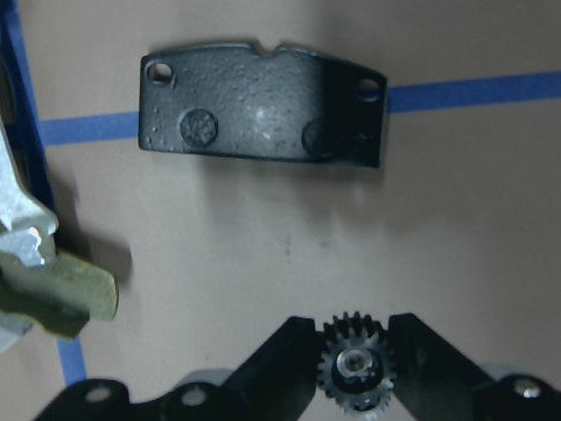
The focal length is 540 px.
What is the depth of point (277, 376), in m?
0.115
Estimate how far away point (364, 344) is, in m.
0.134
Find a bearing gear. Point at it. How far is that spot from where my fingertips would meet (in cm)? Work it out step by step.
Where the fingertips would meet: pixel (349, 338), depth ~ 16.0 cm
Bearing gear: pixel (355, 369), depth ~ 12.9 cm
Ahead = object depth - fingertip depth = 12.9 - 16.0 = -3.1 cm
Right of the fingertips ~ -0.1 cm
Down from the fingertips ~ -0.4 cm
Straight-line distance = sqrt(ahead**2 + right**2 + down**2) = sqrt((-3.1)**2 + (-0.1)**2 + (-0.4)**2) = 3.1 cm
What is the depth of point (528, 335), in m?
0.217
